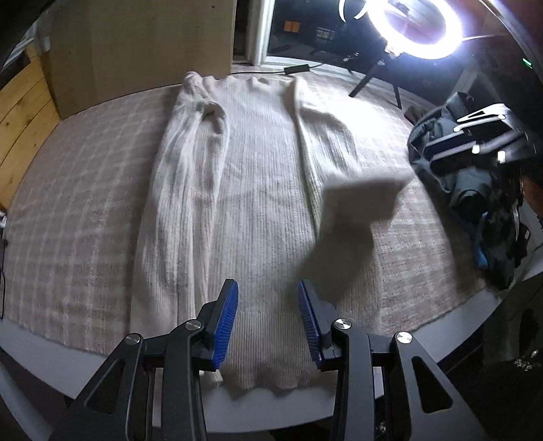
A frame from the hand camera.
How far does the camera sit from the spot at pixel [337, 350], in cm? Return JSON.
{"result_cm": 6.7}
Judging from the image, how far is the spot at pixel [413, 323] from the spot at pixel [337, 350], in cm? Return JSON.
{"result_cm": 18.6}
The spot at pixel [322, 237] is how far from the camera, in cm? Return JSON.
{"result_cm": 20.7}
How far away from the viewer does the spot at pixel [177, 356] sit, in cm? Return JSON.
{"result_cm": 5.8}
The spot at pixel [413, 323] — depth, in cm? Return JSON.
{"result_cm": 17.7}
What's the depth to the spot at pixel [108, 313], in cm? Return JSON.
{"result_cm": 15.1}
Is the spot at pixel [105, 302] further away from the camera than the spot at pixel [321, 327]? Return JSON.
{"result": true}
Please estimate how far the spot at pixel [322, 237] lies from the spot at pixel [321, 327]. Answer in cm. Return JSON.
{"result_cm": 13.7}
